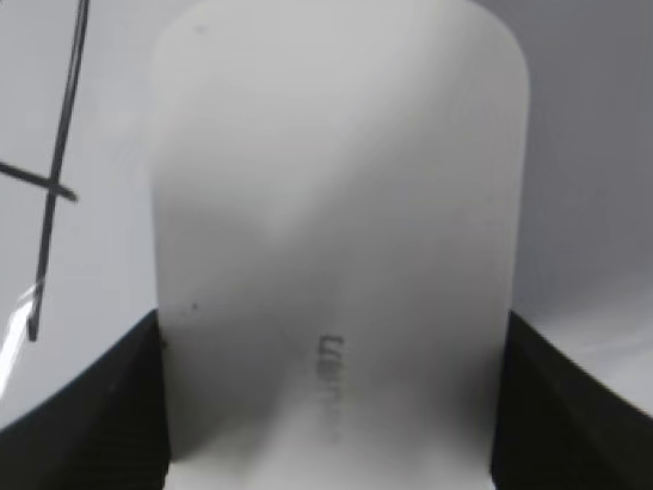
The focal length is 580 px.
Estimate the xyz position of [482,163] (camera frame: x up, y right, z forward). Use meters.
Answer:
(0.013, 0.025, 0.094)

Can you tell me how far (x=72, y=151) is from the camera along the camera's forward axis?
0.174 metres

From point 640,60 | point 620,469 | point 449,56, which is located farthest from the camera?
point 640,60

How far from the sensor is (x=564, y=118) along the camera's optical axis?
0.439ft

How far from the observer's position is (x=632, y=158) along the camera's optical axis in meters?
0.133

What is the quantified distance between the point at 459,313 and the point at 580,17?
0.074 m

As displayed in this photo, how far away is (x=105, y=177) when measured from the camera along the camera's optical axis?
0.174 metres

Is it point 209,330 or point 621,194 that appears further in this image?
point 621,194

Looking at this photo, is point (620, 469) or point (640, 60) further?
point (640, 60)

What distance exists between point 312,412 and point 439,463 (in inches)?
1.00

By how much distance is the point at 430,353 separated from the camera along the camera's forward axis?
10.3 centimetres

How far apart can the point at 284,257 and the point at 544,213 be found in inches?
2.90

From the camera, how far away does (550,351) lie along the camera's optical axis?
3.82 inches

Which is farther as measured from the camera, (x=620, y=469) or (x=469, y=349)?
(x=469, y=349)

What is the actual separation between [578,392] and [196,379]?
0.063 m

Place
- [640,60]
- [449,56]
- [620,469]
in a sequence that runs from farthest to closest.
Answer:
[640,60] → [449,56] → [620,469]

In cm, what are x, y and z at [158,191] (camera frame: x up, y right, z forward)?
(0.9, -2.8, 9.9)

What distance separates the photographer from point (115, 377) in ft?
0.296

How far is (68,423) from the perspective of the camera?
7.9 centimetres

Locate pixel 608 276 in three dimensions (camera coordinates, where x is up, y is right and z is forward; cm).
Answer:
(-0.8, 6.8, 14.3)

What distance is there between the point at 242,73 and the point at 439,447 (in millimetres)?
74

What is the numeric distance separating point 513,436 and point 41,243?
0.505 feet

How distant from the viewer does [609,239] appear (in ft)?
0.459
